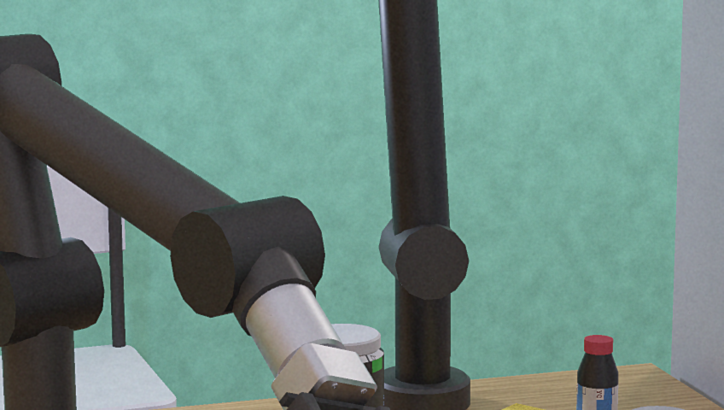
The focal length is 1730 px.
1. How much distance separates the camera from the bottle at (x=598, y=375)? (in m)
Close to 1.79 m.
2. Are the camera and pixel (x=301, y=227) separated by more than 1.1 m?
Yes
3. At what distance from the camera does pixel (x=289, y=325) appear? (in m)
1.46 m or so.
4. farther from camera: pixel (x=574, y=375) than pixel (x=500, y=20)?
No
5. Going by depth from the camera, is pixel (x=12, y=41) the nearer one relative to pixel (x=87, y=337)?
Yes
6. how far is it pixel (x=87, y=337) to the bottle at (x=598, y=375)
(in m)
Roughly 2.45 m.
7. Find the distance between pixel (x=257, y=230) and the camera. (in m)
Close to 1.51 m.
